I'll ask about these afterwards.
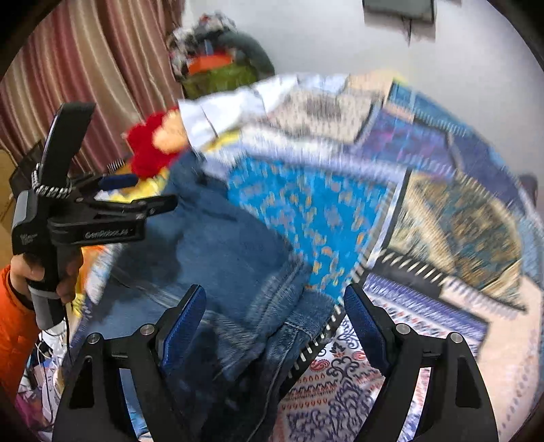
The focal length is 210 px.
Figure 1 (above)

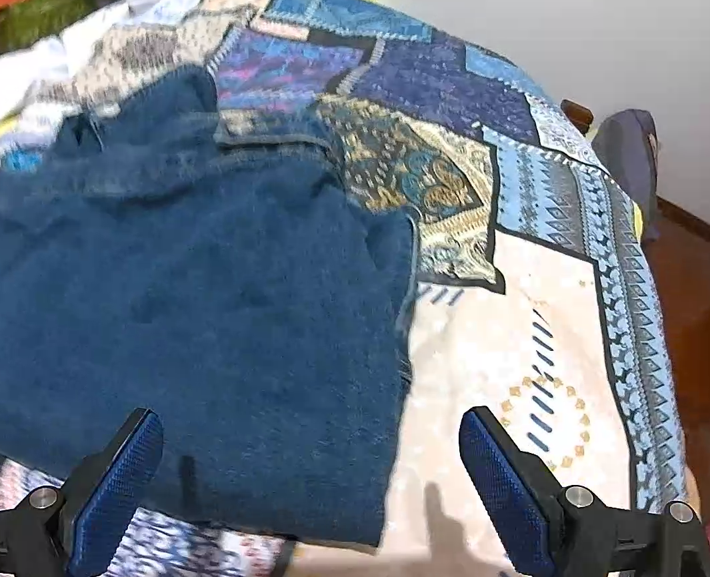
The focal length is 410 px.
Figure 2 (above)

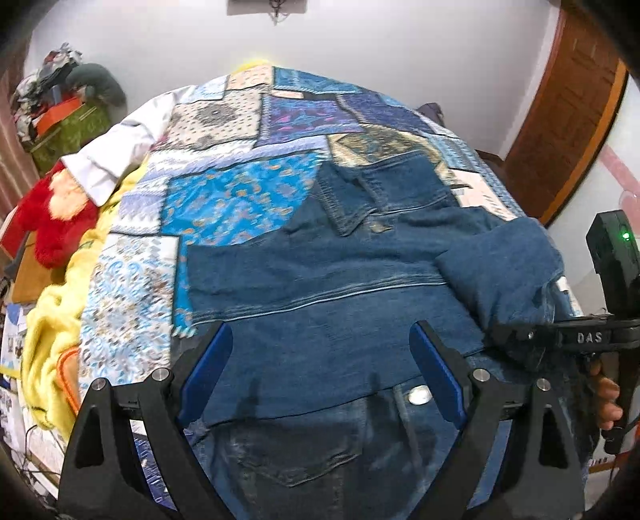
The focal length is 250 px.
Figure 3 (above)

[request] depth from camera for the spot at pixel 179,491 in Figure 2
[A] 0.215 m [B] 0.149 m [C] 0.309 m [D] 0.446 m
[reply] B
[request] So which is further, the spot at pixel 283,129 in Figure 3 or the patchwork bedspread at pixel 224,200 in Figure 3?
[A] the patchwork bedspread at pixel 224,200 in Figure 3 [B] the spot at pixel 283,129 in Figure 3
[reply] B
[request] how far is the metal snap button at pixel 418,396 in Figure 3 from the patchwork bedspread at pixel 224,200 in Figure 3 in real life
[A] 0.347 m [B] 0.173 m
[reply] A
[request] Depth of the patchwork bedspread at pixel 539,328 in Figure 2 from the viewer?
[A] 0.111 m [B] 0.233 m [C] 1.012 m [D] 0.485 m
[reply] B
